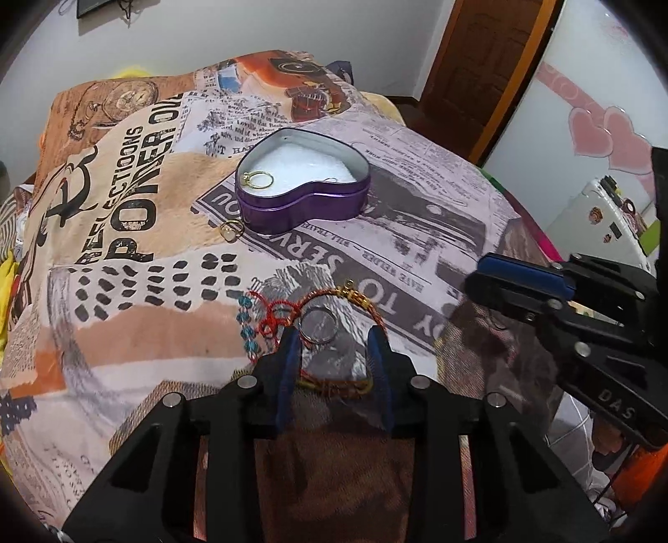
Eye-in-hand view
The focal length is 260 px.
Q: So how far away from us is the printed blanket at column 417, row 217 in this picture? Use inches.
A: 7.8
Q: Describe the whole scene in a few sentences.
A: Black gripper jaws with blue tips reach toward a few bracelets lying on a cloth covered in newspaper-style print. An open purple heart-shaped box with a pale lining sits just beyond them, with rings in and beside it. In the background are pale walls, a brown wooden door and pink heart decorations.
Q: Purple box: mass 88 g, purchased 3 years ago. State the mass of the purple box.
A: The purple box has a mass of 88 g.
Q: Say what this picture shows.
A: It shows a gripper close to some jewelry and an open heart-shaped box on a printed cloth.
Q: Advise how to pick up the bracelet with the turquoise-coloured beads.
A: Pinch it gently, without pulling the cord.
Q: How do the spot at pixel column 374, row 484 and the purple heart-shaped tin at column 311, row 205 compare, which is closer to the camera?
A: spot at pixel column 374, row 484
